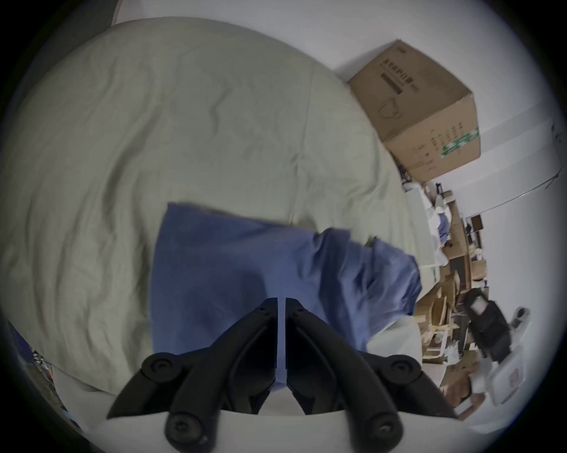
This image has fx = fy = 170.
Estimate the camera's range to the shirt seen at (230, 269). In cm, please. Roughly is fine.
13 cm

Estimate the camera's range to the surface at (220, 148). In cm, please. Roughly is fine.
17 cm

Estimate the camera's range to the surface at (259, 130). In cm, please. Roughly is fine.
21 cm

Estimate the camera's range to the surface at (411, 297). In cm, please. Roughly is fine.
25 cm

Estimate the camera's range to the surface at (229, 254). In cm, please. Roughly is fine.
14 cm

